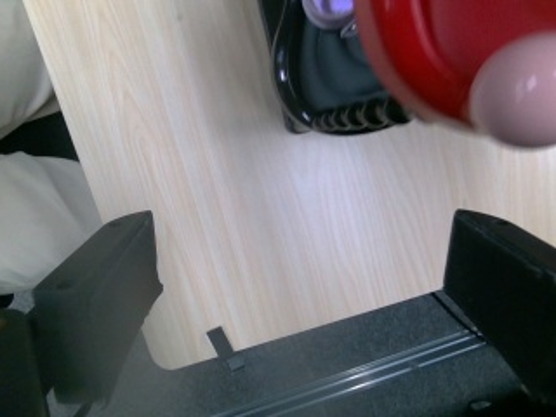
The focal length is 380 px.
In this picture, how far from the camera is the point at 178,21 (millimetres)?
397

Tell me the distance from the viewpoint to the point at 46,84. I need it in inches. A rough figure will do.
21

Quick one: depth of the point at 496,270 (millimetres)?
79

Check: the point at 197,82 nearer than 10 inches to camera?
No

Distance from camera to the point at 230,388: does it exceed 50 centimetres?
Yes

